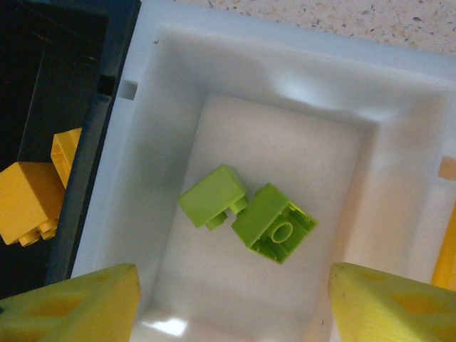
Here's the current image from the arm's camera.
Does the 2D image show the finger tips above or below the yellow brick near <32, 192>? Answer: below
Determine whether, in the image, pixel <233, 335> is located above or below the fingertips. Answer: below
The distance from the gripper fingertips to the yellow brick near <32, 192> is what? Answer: approx. 132 mm
